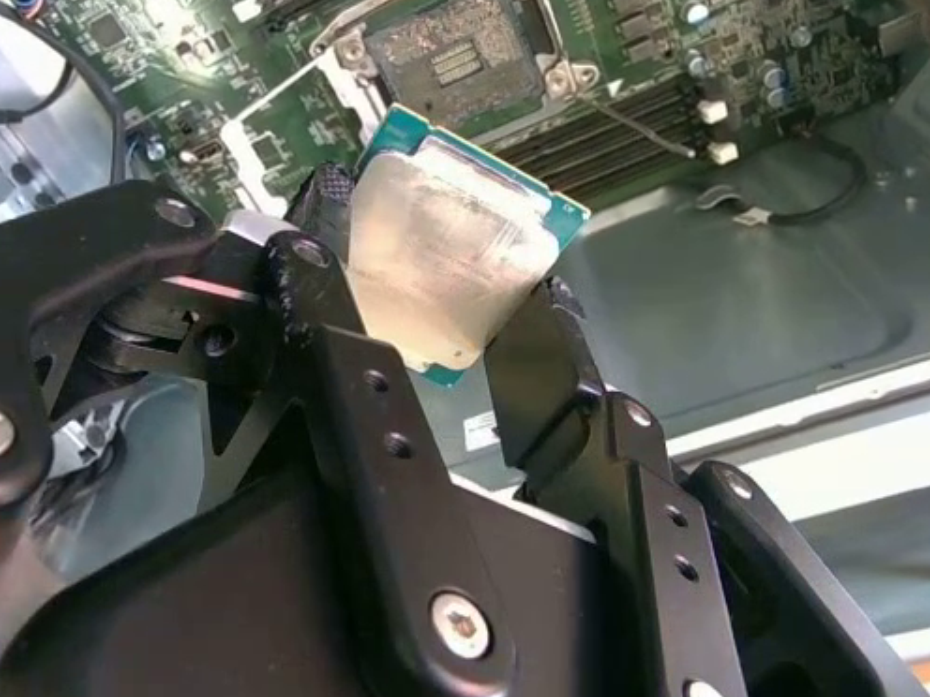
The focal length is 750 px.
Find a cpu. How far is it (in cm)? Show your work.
Position in the image: (449, 250)
Opposite edges: (357, 174), (519, 305)
Apparent size = √((519 − 357)² + (305 − 174)²) = 208 px
Actual size ≈ 4.0 cm
Distance from the camera = focal length × actual size / apparent size = 750 × 4.0 / 208 = 14.4 cm
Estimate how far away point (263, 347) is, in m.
0.109
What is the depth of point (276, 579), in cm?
6.4
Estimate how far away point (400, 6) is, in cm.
28.9
